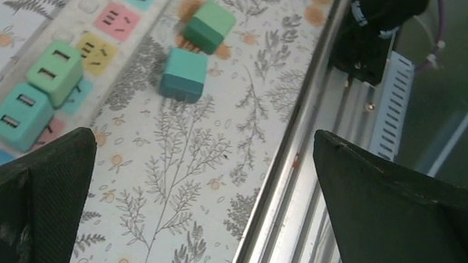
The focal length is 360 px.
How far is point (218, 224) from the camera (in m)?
0.333
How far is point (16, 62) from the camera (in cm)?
33.3
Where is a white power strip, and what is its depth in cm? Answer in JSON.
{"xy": [105, 22], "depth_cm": 33.9}
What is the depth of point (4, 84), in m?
0.295
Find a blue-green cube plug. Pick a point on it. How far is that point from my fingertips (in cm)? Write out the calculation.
Where the fingertips would meet: pixel (202, 136), depth ≈ 14.9 cm
Blue-green cube plug: pixel (24, 113), depth ≈ 24.8 cm
Forward = object depth - fingertip depth = 24.8 - 14.9 = 9.9 cm
Right of the fingertips ≈ -12.4 cm
Down from the fingertips ≈ -0.3 cm
Straight-line distance = √(forward² + right² + down²) = √(9.9² + (-12.4)² + (-0.3)²) = 15.9 cm
